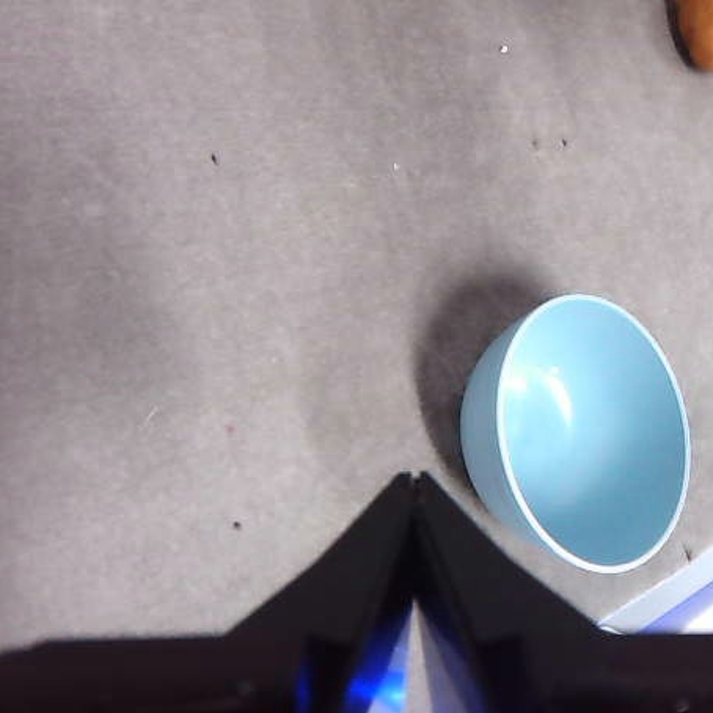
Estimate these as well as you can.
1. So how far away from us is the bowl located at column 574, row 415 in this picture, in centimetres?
36.6
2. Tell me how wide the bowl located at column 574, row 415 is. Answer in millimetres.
117
